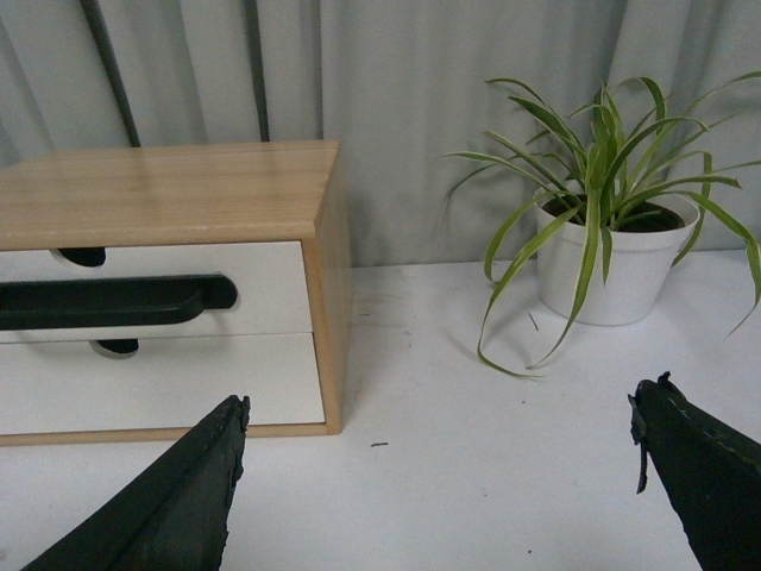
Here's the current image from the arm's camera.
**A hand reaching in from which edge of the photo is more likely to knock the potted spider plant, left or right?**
Right.

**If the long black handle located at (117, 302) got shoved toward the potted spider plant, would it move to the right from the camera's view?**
Yes.

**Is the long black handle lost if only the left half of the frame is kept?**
No.

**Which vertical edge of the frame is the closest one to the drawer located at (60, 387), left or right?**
Left.

